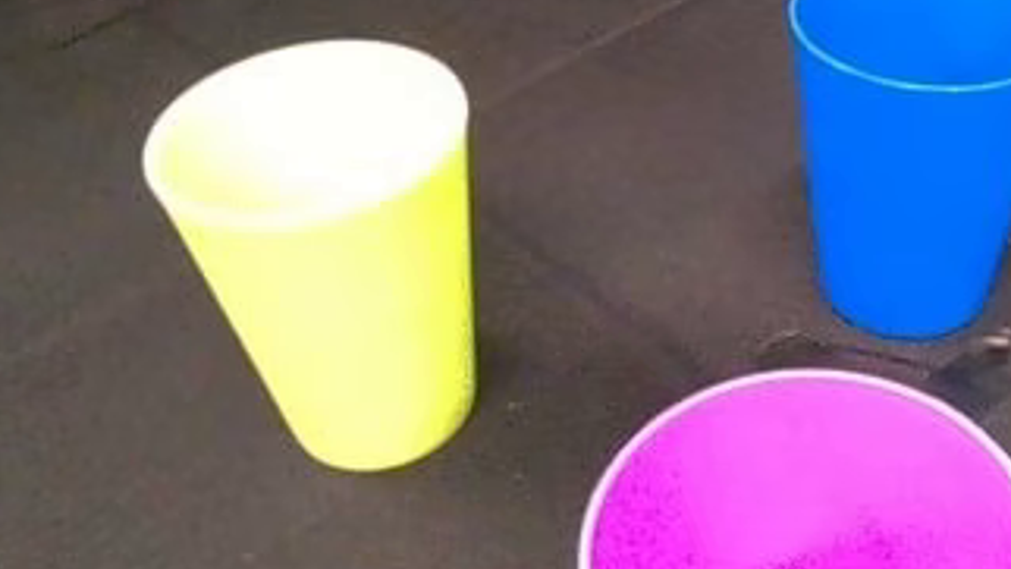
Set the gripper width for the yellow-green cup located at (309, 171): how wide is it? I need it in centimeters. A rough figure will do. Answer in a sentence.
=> A grasp on the yellow-green cup located at (309, 171) requires a jaw opening of about 5 cm.
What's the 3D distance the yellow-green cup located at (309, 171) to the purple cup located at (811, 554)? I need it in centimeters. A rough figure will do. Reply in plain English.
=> Straight-line distance, the yellow-green cup located at (309, 171) to the purple cup located at (811, 554): 14 cm.
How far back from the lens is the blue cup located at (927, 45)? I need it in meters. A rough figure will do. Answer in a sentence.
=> The range from the camera to the blue cup located at (927, 45) is 0.32 m.
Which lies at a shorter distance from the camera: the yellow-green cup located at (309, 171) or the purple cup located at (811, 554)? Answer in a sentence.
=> The yellow-green cup located at (309, 171) and the purple cup located at (811, 554) differ in depth, and the closer of them is the purple cup.
